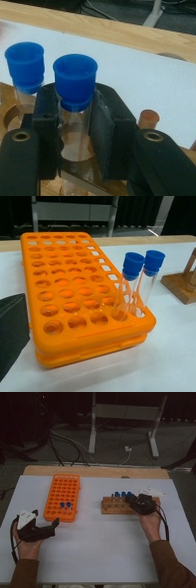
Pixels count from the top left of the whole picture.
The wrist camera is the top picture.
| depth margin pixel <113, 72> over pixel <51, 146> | 198 mm. |
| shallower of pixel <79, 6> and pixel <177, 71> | Pixel <177, 71>. |
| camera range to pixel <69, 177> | 86 mm. |
